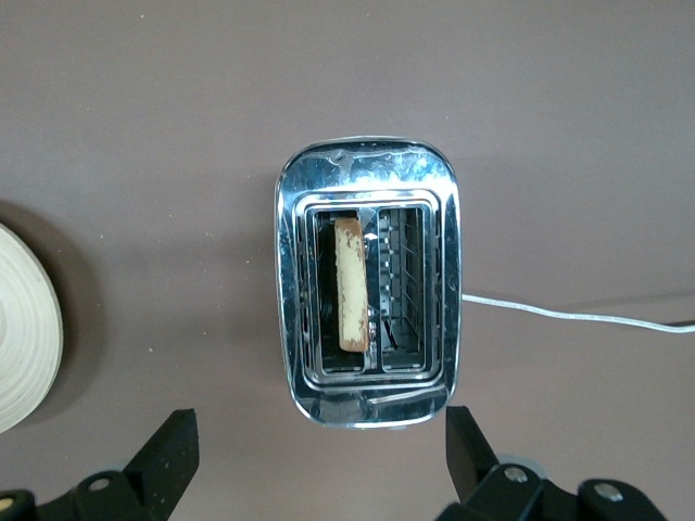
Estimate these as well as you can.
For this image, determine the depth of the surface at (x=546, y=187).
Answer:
20.3 in.
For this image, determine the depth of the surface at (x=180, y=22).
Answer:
18.8 in.
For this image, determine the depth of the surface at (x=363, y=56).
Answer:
19.2 in.
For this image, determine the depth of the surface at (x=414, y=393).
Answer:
14.3 in.
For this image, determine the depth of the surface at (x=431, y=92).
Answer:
19.5 in.
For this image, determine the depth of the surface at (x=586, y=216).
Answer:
20.6 in.
